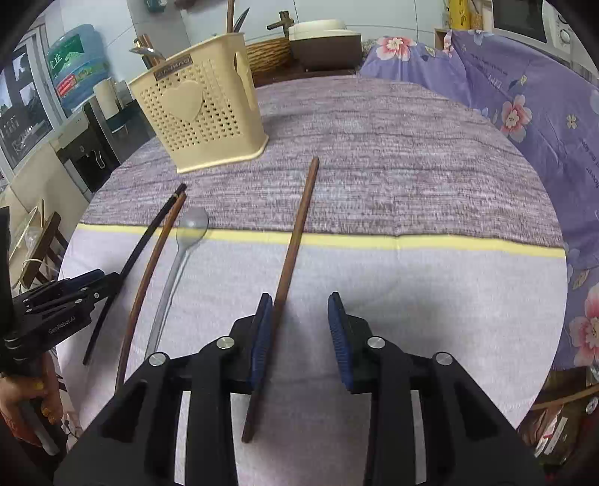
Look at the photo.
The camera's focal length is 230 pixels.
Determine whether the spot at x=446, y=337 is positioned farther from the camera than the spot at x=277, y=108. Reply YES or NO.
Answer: NO
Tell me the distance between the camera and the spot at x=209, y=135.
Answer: 23.5 centimetres
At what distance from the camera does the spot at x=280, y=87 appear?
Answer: 47.4 centimetres
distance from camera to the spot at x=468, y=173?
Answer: 17.6 centimetres
